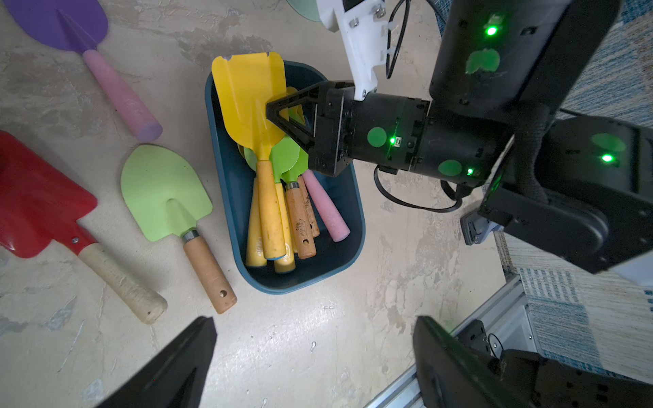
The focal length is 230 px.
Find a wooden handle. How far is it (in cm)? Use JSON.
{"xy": [148, 305], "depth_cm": 20.0}
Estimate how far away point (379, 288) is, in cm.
37.2
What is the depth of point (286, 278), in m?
0.253
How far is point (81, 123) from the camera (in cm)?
22.7
